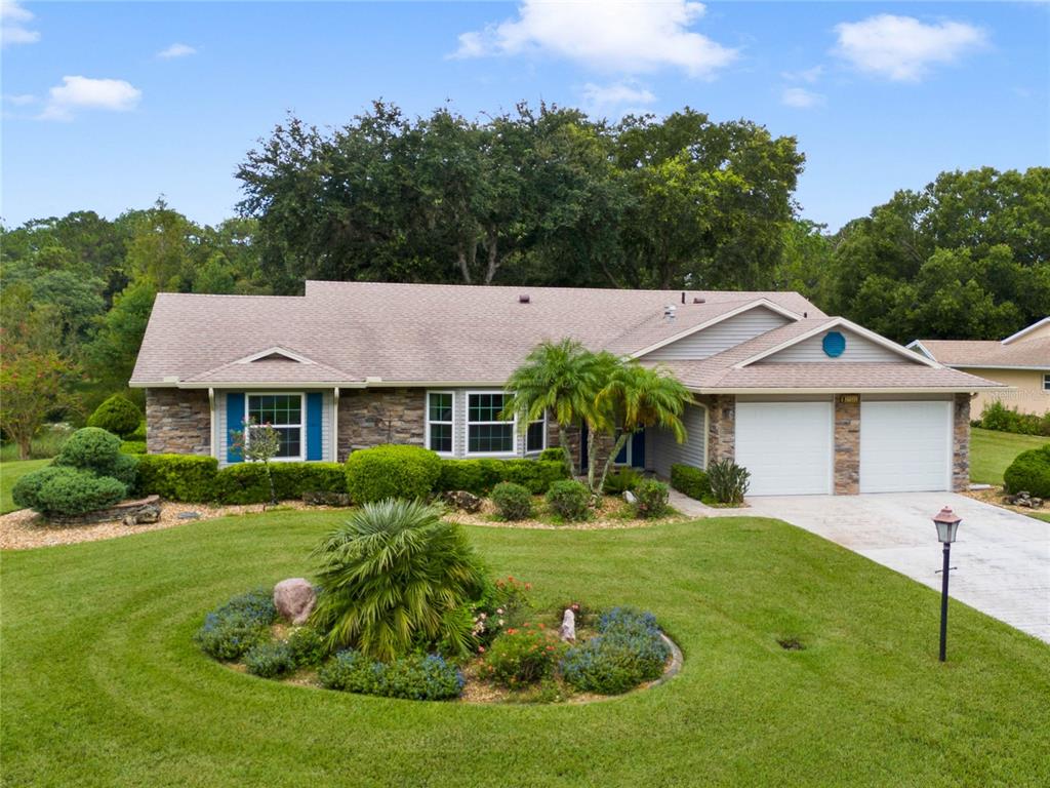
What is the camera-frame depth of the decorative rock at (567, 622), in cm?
805.5
